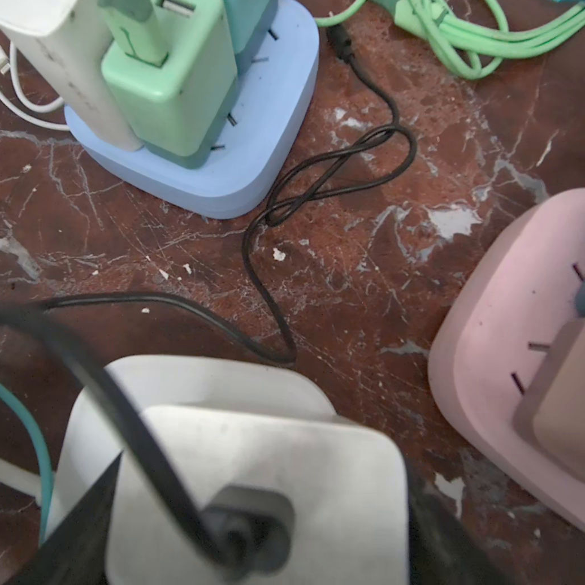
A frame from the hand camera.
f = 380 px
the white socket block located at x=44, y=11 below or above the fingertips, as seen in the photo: above
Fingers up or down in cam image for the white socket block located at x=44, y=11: up
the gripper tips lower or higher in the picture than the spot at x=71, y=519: higher
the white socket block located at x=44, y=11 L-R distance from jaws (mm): left 55
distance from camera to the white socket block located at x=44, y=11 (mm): 104
